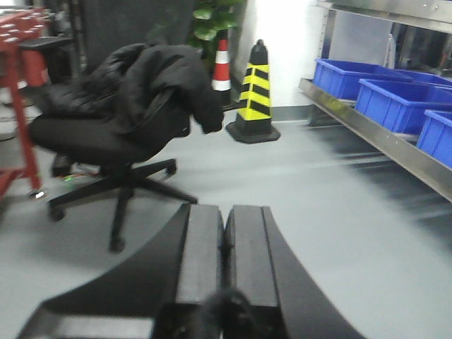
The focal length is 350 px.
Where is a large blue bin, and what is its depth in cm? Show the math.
Position in the image: (435, 138)
Edges: (434, 111), (434, 157)
Apparent span = 157 - 111 = 46 px
Real span: about 18.0 cm
Distance from the camera = focal length * real span / apparent span = 350 * 18.0 / 46 = 137.0 cm
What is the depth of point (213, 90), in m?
1.260
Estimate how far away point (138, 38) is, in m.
1.470
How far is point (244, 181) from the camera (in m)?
1.796
